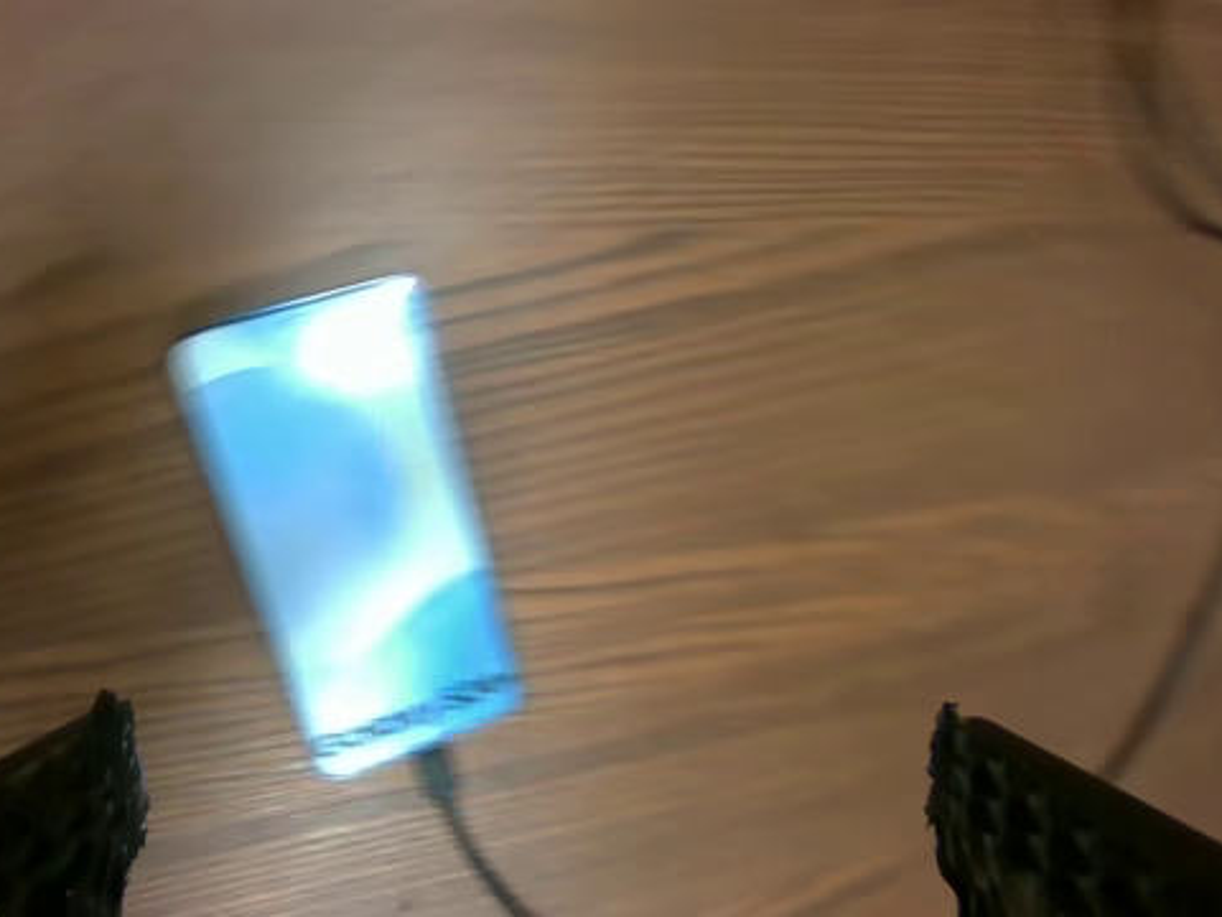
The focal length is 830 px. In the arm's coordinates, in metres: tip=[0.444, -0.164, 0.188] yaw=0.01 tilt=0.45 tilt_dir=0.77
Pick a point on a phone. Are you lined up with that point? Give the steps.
Phone: pixel (311, 380)
Going straight down, the gripper lands at: (346, 483)
Gap right in the picture: about -0.010 m
Gap up in the picture: about 0.033 m
Picture right, in the arm's axes = (cos(yaw), sin(yaw)) = (cos(0.01), sin(0.01)) = (1.000, 0.010)
Picture up, in the arm's axes = (-sin(yaw), cos(yaw)) = (-0.010, 1.000)
Move = gap right * picture right + gap up * picture up = -0.010 * (1.000, 0.010) + 0.033 * (-0.010, 1.000) = (-0.010, 0.033) m
Target = tip + move = (0.444, -0.164) + (-0.010, 0.033) = (0.434, -0.131) m
Length of the move = sqrt((-0.010)^2 + 0.033^2) = 0.034 m
Lined up (within 0.02 m)? 0.034 >= 0.02, so no
